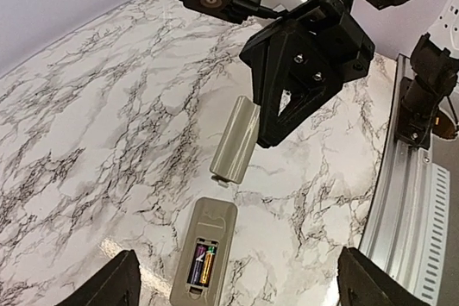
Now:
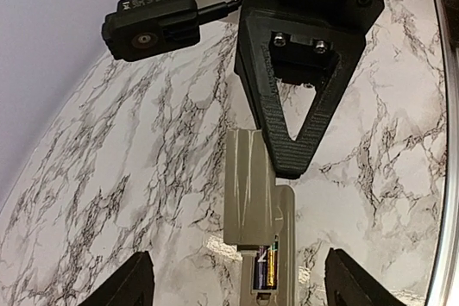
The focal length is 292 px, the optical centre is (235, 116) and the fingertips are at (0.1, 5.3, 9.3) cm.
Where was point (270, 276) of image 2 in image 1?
[204, 275]
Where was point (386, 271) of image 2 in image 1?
[300, 295]
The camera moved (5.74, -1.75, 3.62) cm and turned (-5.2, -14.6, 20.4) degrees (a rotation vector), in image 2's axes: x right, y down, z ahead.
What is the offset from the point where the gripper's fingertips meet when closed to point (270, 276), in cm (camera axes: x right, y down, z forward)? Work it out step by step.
Match in image 1: (204, 275)
Lens distortion: noticeable, but triangulation still works here
With the camera's turn undone = (204, 275) rotated by (5.2, 14.6, -20.4) degrees = (329, 234)
Shift in x = 329 - 270 = 59 px
Pixels from centre = 329 - 235 = 94 px
Depth = (focal length * move right - pixels from centre * move ahead) / shift = (292 * 5.74 - 94 * 3.62) / 59 = (1676.08 - 340.28) / 59 = 1335.8 / 59 = 22.6 cm
Right of the camera: about 3.0 cm
Down from the camera: about 13.8 cm
Offset = (right, down, depth) - fingertips = (3.0, 13.8, 22.6) - (0.1, 5.3, 9.3) = (2.9, 8.5, 13.3) cm
Between the fingers? no
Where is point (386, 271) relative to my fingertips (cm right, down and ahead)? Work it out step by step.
Match in image 1: (300, 295)
Lens distortion: too large to triangulate
Estimated depth: about 20.9 cm
Right of the camera: about 13.4 cm
Down from the camera: about 13.8 cm
Offset = (right, down, depth) - fingertips = (13.4, 13.8, 20.9) - (0.1, 5.3, 9.3) = (13.3, 8.5, 11.6) cm
Between the fingers? no
